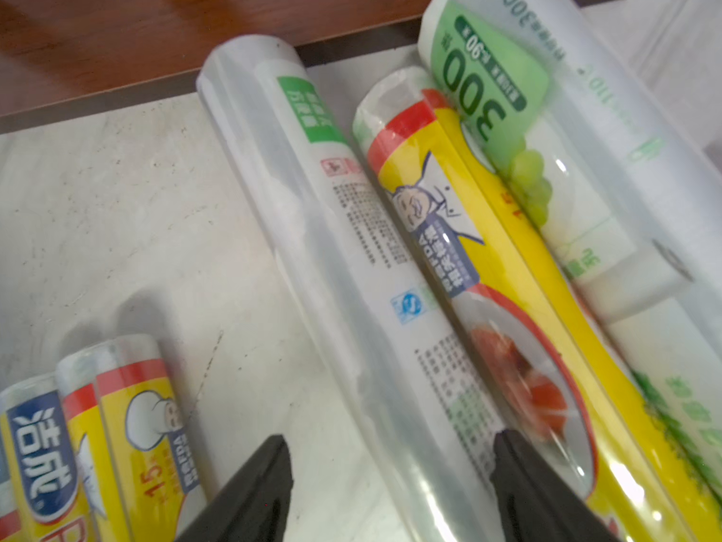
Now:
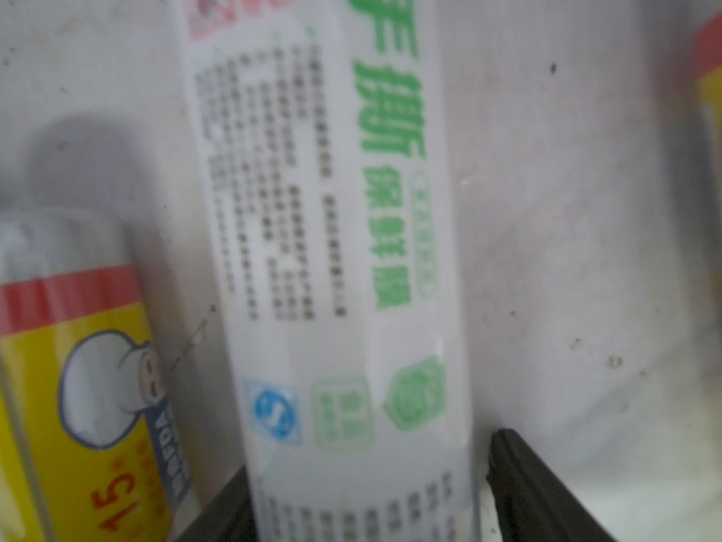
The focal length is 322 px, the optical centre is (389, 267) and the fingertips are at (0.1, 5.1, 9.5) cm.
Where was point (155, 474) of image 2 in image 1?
[173, 469]
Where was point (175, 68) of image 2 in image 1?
[181, 255]
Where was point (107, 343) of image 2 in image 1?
[146, 396]
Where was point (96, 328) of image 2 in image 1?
[142, 389]
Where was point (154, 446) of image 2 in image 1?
[173, 454]
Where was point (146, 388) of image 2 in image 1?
[168, 421]
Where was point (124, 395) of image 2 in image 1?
[156, 423]
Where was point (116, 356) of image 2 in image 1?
[151, 403]
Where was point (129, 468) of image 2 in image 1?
[159, 463]
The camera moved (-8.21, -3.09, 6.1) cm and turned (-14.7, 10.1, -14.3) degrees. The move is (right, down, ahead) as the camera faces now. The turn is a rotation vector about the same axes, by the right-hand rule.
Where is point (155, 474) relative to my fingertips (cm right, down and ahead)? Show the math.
In image 1: (173, 469)
Lens distortion: small
Without the rotation = (173, 469) rotated by (14.7, -10.1, 14.3) degrees = (71, 323)
Parallax in y = 323 - 474 = -151 px
Pixels from centre = 323 - 267 = 56 px
Depth = (focal length · move down - pixels from centre · move ahead) / parallax = (322 · (-3.09) - 56 · 6.1) / (-151) = (-994.98 - 341.6) / (-151) = -1336.58 / (-151) = 8.9 cm
Right of the camera ≈ -6.5 cm
Down from the camera ≈ 5.3 cm
Offset = (right, down, depth) - fingertips = (-6.5, 5.3, 8.9) - (0.1, 5.1, 9.5) = (-6.6, 0.2, -0.6) cm
Between the fingers? no
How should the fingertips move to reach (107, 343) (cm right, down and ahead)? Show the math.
In image 1: (146, 396)
Lens distortion: small, but non-square pixels can throw off triangulation
Depth by eye ≈ 7.9 cm
Right of the camera ≈ -7.0 cm
Down from the camera ≈ 1.7 cm
Offset = (right, down, depth) - fingertips = (-7.0, 1.7, 7.9) - (0.1, 5.1, 9.5) = (-7.1, -3.4, -1.6) cm
Between the fingers? no
